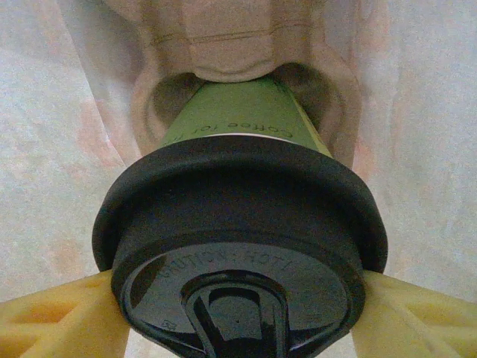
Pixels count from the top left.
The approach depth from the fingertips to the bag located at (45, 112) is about 9.7 cm.
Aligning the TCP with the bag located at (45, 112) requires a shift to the left.
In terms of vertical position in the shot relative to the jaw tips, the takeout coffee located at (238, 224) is further up.
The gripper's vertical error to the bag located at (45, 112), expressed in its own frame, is 3.1 cm up.
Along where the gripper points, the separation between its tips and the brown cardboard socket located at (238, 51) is 5.8 cm.
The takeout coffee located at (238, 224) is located 4.0 cm from the end effector's fingertips.
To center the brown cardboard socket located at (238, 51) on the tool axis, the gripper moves 0.1 cm left and 6.5 cm up.
